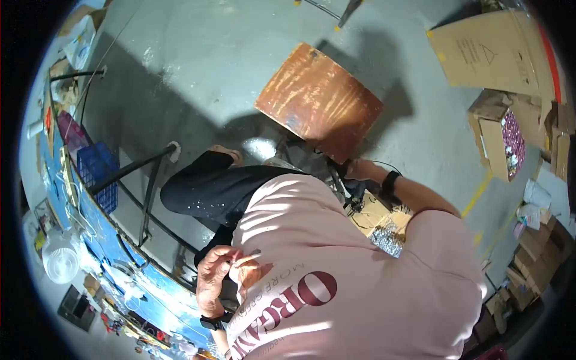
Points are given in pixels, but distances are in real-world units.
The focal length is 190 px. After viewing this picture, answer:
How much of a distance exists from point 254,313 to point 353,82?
0.54 m

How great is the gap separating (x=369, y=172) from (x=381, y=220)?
41.5 cm

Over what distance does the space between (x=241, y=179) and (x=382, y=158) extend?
0.82 meters

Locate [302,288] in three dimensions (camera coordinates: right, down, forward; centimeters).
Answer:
(0.2, 11.6, 16.7)

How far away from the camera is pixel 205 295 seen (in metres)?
0.26

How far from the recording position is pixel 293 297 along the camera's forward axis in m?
0.16

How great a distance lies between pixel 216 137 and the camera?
873 millimetres

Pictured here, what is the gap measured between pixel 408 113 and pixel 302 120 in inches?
28.11

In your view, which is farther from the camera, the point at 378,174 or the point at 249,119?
the point at 249,119

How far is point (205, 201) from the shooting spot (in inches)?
15.30

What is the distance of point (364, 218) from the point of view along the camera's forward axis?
0.83 metres

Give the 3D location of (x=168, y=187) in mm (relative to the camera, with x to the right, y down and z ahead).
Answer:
(-394, 31, 445)

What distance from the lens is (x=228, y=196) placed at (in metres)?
0.37

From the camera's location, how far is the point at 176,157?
88.9cm

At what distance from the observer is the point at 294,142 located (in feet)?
2.99

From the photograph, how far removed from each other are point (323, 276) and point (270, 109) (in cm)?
42.4

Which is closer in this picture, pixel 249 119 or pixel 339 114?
pixel 339 114

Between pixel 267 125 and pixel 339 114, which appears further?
pixel 267 125

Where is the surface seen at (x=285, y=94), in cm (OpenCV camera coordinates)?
(-4.2, -21.9, 45.7)

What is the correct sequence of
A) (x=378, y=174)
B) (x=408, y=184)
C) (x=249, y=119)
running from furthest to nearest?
1. (x=249, y=119)
2. (x=378, y=174)
3. (x=408, y=184)

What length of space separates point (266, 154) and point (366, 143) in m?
0.53

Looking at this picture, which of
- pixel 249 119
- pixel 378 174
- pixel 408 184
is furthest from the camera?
pixel 249 119

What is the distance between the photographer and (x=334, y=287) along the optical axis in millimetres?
159
